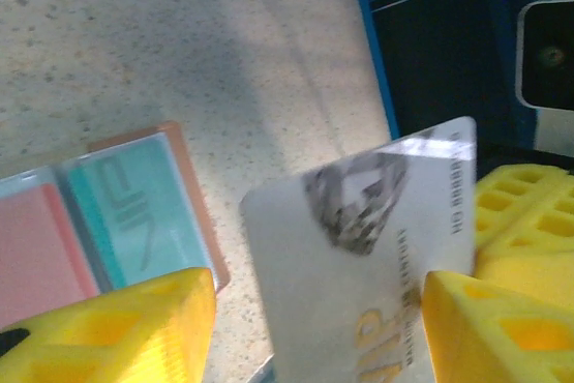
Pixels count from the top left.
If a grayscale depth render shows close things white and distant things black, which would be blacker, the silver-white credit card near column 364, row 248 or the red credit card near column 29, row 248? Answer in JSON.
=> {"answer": "the red credit card"}
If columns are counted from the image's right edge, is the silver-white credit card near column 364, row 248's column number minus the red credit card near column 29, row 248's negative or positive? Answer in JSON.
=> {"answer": "negative"}
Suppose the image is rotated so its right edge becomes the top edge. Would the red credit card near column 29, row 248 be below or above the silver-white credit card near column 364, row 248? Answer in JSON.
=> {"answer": "below"}
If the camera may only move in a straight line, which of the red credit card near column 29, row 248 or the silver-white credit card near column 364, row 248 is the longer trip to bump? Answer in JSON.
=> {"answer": "the red credit card"}
